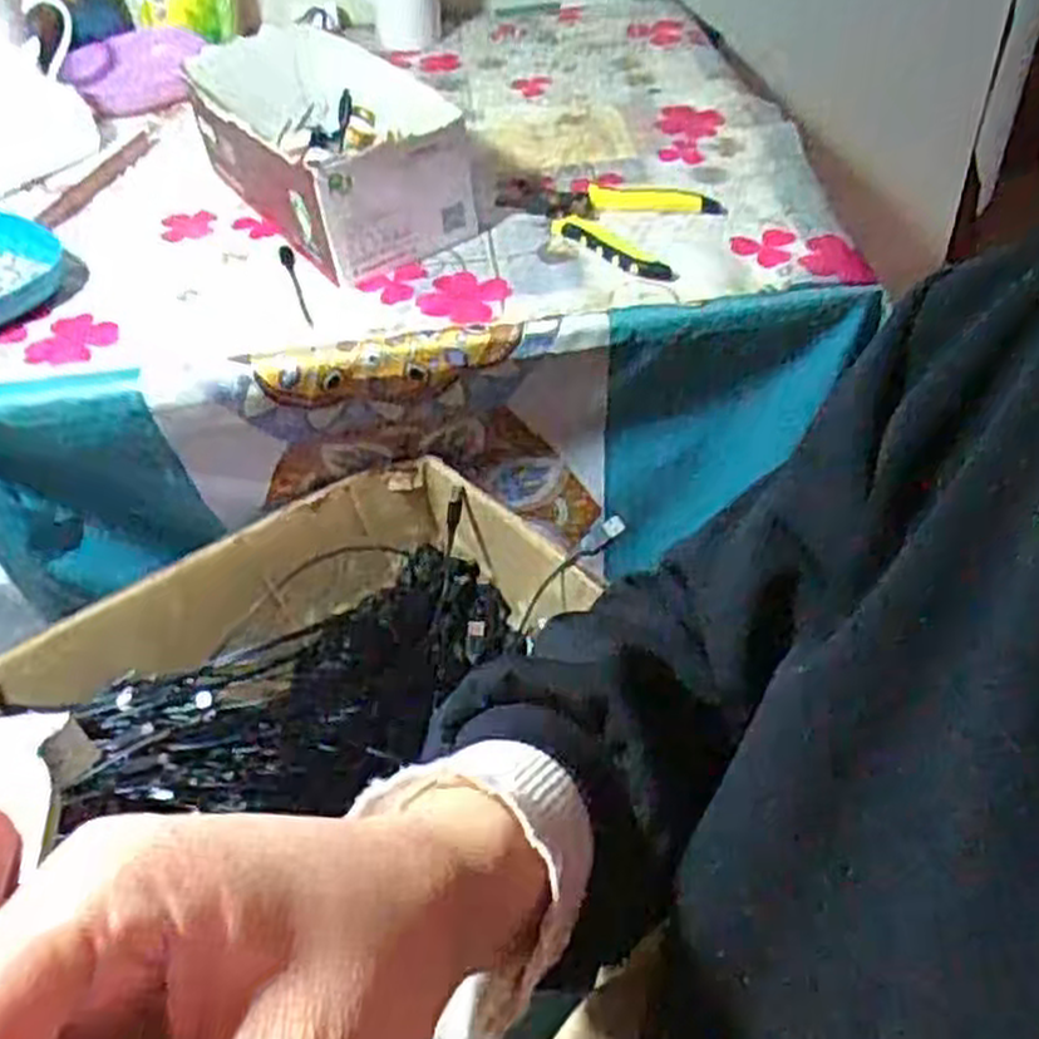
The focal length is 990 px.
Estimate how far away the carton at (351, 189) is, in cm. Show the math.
Opposite edges: (272, 24), (367, 274)
Real size across the line of sight ≈ 21.7 cm
Size in pixels = √((367 - 272)² + (274 - 24)²) = 267 px
Depth = focal length · real size / size in pixels = 990 · 21.7 / 267 = 80.5 cm
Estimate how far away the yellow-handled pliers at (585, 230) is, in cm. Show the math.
Opposite edges: (496, 192), (724, 213)
Real size across the line of sight ≈ 17.9 cm
Size in pixels = √((724 - 496)² + (213 - 192)²) = 229 px
Depth = focal length · real size / size in pixels = 990 · 17.9 / 229 = 77.4 cm
